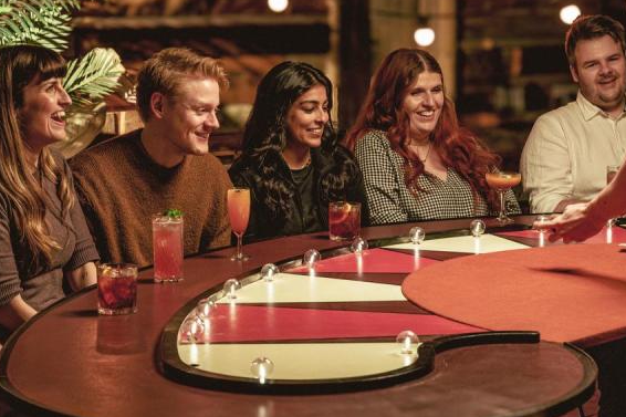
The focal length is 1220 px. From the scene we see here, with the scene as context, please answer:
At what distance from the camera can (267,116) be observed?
4088 mm

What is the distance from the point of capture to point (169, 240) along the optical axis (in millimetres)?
2830

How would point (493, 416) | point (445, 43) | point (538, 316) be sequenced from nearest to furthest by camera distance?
1. point (493, 416)
2. point (538, 316)
3. point (445, 43)

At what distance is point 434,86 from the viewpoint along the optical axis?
4223 mm

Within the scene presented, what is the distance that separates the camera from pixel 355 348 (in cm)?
222

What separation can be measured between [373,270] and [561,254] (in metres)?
0.52

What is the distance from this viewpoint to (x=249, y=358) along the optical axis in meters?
2.15

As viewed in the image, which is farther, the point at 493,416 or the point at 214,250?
the point at 214,250

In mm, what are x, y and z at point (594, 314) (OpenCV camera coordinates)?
(572, 216, 2516)

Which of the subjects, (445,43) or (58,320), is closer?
(58,320)

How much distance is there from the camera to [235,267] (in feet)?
9.93

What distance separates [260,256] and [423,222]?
0.82 meters

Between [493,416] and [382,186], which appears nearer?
[493,416]

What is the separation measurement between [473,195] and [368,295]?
1.68 meters

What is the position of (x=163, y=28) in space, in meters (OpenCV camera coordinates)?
(-0.77, -0.93, 6.27)

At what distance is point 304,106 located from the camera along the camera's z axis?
4.01m

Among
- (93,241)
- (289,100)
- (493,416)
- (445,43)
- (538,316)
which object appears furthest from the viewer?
(445,43)

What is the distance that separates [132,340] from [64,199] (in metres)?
0.97

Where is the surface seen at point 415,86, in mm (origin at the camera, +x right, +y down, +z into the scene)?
(351, -418, 4210)

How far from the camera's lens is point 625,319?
8.15ft

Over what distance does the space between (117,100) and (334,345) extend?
3.58 meters

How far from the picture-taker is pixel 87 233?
3266 mm

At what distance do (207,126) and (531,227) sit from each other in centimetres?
103
